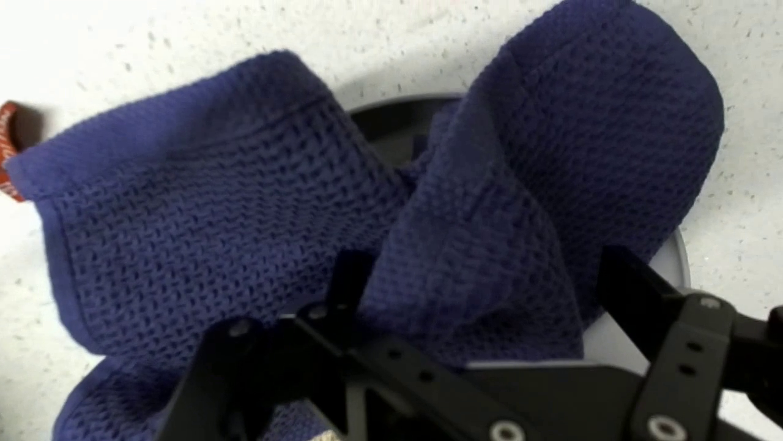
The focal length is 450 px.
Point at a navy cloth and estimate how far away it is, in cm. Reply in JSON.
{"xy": [208, 225], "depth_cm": 13.7}
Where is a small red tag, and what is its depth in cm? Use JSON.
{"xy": [9, 114], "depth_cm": 15.6}
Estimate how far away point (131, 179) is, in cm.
13.0
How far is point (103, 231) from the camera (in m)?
0.134
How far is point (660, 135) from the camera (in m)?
0.169
